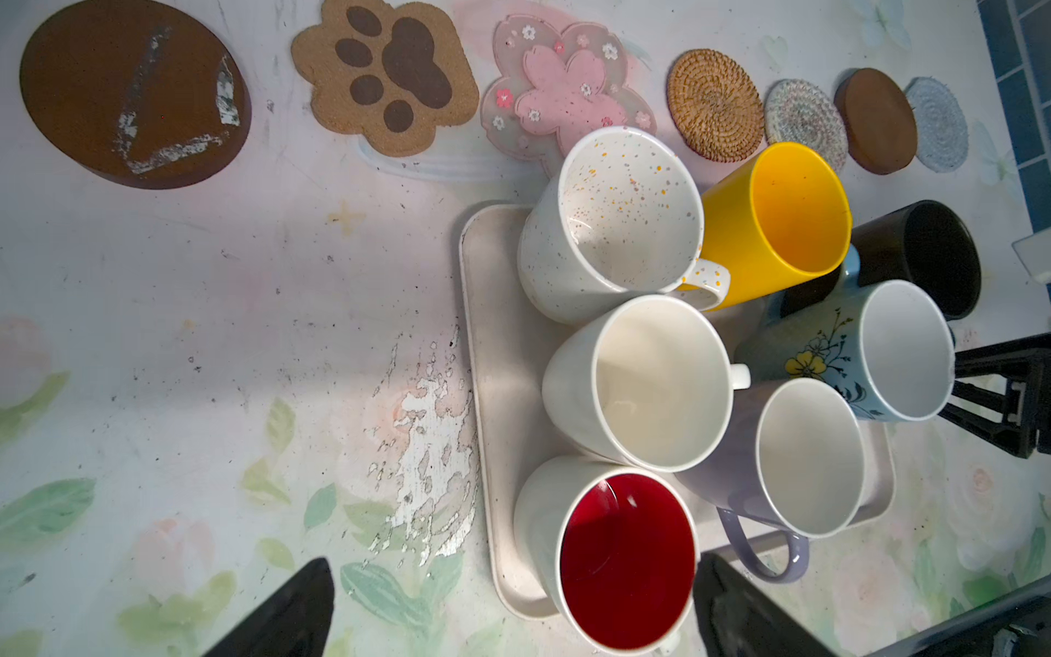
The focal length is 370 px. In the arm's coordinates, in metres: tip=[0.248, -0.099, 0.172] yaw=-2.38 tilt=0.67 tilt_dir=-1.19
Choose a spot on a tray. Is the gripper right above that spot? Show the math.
Tray: pixel (512, 338)
Spot straight below the gripper: (447, 465)
Offset right in the image ≈ 0.045 m
Offset up in the image ≈ 0.082 m
Image right, in the arm's axes = (cos(yaw), sin(yaw)) = (cos(-2.38), sin(-2.38)) = (-0.724, -0.690)
Image up, in the arm's axes = (-sin(yaw), cos(yaw)) = (0.690, -0.724)
Move = offset right · image right + offset up · image up = 0.045 · (-0.724, -0.690) + 0.082 · (0.690, -0.724) = (0.024, -0.090) m
Target = tip + move = (0.248, -0.099) + (0.024, -0.090) = (0.272, -0.189) m
Length of the move = √(0.024² + (-0.090)²) = 0.093 m
Lined up (within 0.02 m)? 0.093 ≥ 0.02, so no
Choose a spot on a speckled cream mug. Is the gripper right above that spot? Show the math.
Speckled cream mug: pixel (614, 224)
Spot straight below the gripper: (447, 465)
Offset right in the image ≈ 0.113 m
Offset up in the image ≈ 0.159 m
Image right, in the arm's axes = (cos(yaw), sin(yaw)) = (cos(-2.38), sin(-2.38)) = (-0.724, -0.690)
Image up, in the arm's axes = (-sin(yaw), cos(yaw)) = (0.690, -0.724)
Move = offset right · image right + offset up · image up = 0.113 · (-0.724, -0.690) + 0.159 · (0.690, -0.724) = (0.028, -0.193) m
Target = tip + move = (0.248, -0.099) + (0.028, -0.193) = (0.276, -0.292) m
Length of the move = √(0.028² + (-0.193)²) = 0.195 m
Lined up (within 0.02 m)? 0.195 ≥ 0.02, so no
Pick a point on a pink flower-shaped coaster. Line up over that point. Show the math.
Pink flower-shaped coaster: pixel (560, 94)
Spot straight below the gripper: (447, 465)
Offset right in the image ≈ 0.083 m
Offset up in the image ≈ 0.274 m
Image right, in the arm's axes = (cos(yaw), sin(yaw)) = (cos(-2.38), sin(-2.38)) = (-0.724, -0.690)
Image up, in the arm's axes = (-sin(yaw), cos(yaw)) = (0.690, -0.724)
Move = offset right · image right + offset up · image up = 0.083 · (-0.724, -0.690) + 0.274 · (0.690, -0.724) = (0.129, -0.256) m
Target = tip + move = (0.248, -0.099) + (0.129, -0.256) = (0.377, -0.355) m
Length of the move = √(0.129² + (-0.256)²) = 0.287 m
Lined up before moving (within 0.02 m)? 0.287 ≥ 0.02, so no
